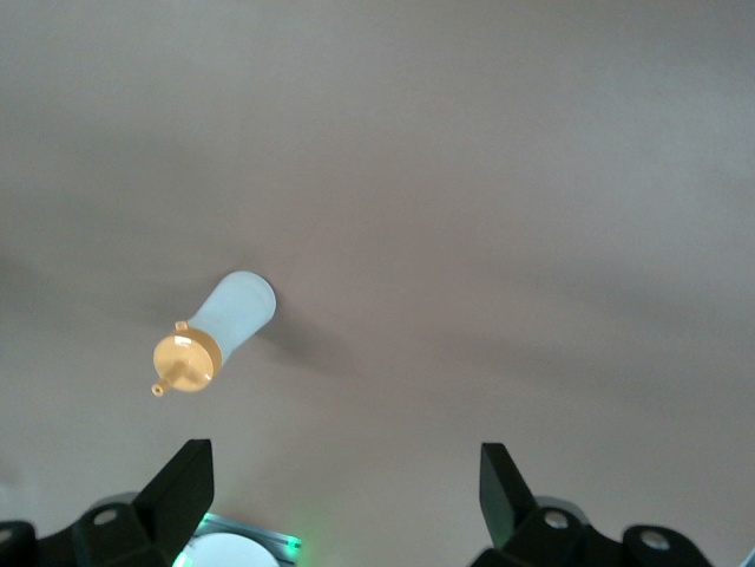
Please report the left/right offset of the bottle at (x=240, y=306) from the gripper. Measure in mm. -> left 128
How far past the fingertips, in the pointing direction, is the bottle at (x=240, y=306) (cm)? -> 30
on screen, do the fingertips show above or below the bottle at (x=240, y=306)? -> below
